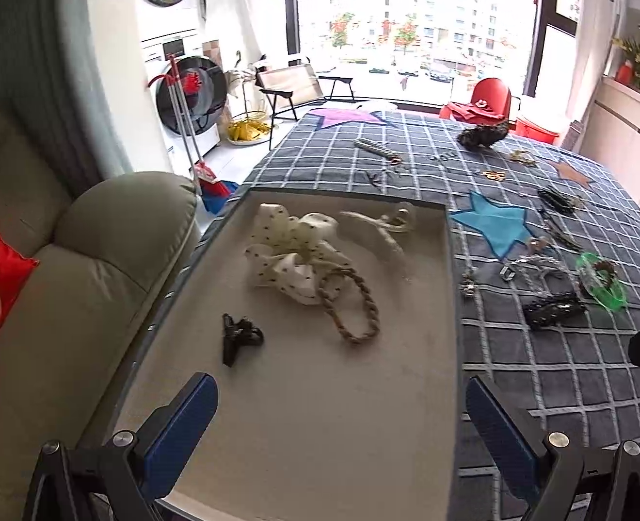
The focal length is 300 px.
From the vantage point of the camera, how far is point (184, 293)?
22.7 cm

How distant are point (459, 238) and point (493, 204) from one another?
0.331 ft

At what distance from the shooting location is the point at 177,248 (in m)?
0.515

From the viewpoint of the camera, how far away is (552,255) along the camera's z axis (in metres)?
0.268

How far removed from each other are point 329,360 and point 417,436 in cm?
8.1

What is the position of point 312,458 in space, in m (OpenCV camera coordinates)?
(-0.007, 0.120, 0.155)

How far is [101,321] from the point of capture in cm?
38.9

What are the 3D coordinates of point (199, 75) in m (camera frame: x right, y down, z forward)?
(-0.708, -1.081, 1.399)

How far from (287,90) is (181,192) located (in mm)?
1339

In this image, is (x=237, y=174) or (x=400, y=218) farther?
(x=237, y=174)

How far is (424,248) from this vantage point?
277 mm

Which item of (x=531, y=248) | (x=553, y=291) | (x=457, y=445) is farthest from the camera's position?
(x=531, y=248)

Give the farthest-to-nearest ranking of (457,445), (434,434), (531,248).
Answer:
1. (531,248)
2. (434,434)
3. (457,445)

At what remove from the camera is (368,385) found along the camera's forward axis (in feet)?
0.614

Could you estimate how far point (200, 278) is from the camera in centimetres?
24.6

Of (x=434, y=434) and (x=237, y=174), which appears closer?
(x=434, y=434)

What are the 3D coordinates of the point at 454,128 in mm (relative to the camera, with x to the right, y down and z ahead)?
(279, -289, 551)

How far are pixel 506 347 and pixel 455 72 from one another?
226.2cm

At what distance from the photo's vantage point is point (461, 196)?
0.348 meters

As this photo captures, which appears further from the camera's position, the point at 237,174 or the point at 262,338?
the point at 237,174

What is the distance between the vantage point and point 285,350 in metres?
0.211

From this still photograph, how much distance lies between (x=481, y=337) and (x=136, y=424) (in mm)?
270

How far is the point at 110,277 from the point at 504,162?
0.702m
